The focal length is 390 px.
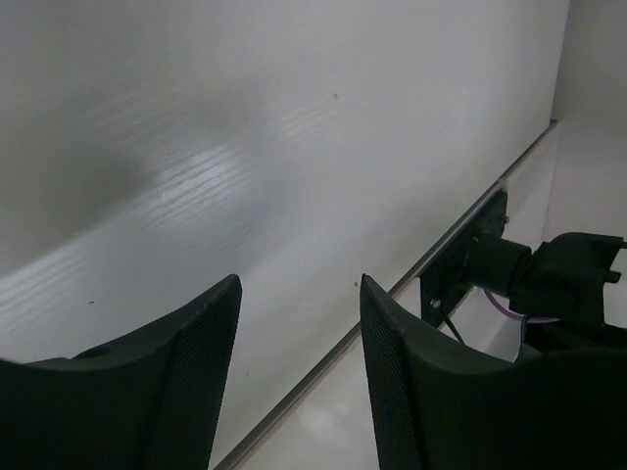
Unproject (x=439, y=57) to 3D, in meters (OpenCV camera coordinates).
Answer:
(0.100, -0.144, 0.302)

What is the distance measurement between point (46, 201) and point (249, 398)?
18.4 cm

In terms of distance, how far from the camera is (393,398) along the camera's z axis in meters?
0.083

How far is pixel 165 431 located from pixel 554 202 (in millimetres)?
739

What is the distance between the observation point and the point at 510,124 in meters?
0.448

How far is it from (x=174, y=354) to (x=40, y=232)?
10.6cm

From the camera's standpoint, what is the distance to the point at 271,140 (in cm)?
21.2

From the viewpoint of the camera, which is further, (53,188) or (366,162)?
(366,162)

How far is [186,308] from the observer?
10.7 cm

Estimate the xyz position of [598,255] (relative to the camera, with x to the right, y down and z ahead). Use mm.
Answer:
(268, 15, 358)

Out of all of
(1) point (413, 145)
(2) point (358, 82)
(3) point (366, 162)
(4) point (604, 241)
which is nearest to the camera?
(2) point (358, 82)

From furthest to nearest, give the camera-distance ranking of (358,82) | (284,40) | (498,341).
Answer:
(498,341) > (358,82) > (284,40)

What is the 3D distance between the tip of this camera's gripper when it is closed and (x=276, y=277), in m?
0.101

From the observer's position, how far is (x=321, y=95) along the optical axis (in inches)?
8.97

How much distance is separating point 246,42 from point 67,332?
15.5 cm

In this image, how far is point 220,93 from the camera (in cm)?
18.2

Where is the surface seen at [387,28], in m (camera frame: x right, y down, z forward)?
(0.048, -0.137, 0.249)

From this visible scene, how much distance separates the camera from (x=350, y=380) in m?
0.347

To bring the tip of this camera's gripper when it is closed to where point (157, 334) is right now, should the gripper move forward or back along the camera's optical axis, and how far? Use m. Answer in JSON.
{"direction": "back", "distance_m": 0.062}

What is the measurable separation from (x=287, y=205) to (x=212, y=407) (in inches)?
5.74

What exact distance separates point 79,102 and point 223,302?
0.314 ft

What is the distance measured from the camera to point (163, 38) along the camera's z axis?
156mm

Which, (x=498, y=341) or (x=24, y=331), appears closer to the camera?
(x=24, y=331)

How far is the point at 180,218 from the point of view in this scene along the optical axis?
0.188 m

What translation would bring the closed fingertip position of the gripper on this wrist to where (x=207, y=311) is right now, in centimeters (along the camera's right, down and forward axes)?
(-2.3, 0.3, -4.5)

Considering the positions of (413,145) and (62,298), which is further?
(413,145)

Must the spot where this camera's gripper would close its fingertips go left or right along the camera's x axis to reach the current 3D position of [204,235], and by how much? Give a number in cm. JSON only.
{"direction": "left", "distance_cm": 5.1}
